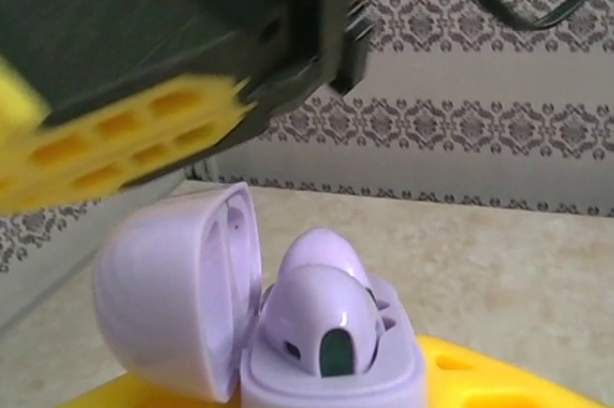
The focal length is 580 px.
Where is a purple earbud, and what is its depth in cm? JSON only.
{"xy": [320, 313], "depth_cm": 5.8}
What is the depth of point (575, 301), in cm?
52.5
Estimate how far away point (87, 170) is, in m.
0.121
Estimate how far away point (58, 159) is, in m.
0.110
